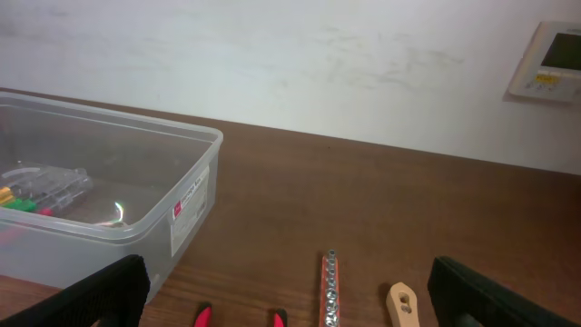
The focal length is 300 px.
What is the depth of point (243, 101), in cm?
61.7
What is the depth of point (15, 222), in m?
0.205
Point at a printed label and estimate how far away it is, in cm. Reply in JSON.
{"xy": [188, 208], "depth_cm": 27.8}
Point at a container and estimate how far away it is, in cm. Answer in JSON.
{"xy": [107, 172], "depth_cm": 40.3}
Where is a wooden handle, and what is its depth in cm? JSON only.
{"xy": [402, 300], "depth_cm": 28.2}
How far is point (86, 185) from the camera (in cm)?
39.2
